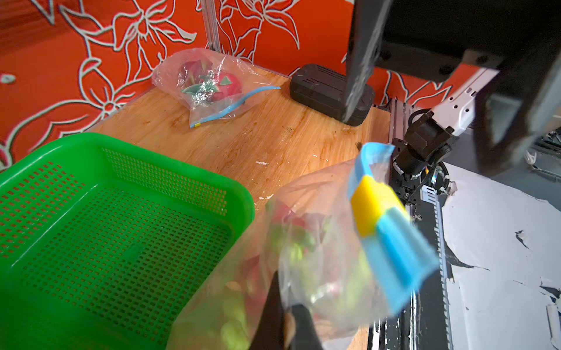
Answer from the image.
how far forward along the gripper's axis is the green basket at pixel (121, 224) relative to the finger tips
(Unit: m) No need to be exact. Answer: 0.22 metres
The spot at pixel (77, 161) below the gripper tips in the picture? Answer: No
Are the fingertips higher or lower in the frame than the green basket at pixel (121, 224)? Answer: Lower
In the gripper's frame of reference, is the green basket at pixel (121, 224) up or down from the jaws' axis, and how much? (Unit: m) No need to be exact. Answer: 0.16 metres down
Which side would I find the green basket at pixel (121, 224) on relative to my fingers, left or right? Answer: Left
